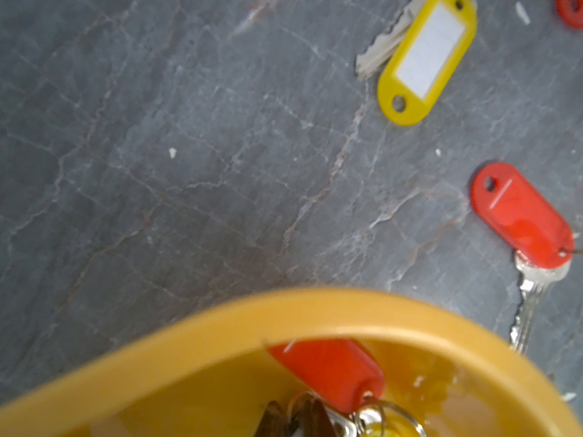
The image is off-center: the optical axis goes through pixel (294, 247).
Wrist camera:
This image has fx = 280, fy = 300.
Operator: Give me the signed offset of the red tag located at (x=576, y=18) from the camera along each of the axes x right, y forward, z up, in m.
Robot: (0.114, 0.113, 0.089)
